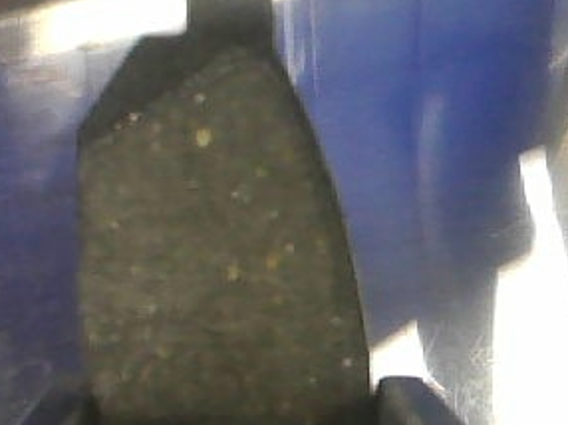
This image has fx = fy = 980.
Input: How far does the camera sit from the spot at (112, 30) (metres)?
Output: About 0.553 metres.
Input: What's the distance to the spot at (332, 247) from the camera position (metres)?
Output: 0.113 metres or so.
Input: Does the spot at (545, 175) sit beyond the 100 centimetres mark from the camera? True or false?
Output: false
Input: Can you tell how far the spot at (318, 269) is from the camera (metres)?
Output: It's 0.113 metres away.
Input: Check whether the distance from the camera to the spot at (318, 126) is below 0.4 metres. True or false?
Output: false
